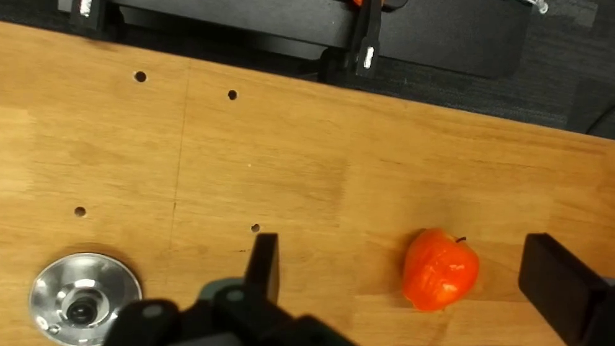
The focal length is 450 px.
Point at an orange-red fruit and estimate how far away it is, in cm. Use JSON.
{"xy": [441, 270], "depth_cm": 45.3}
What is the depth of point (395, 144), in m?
0.48
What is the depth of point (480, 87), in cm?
138.4
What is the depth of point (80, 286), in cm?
40.7
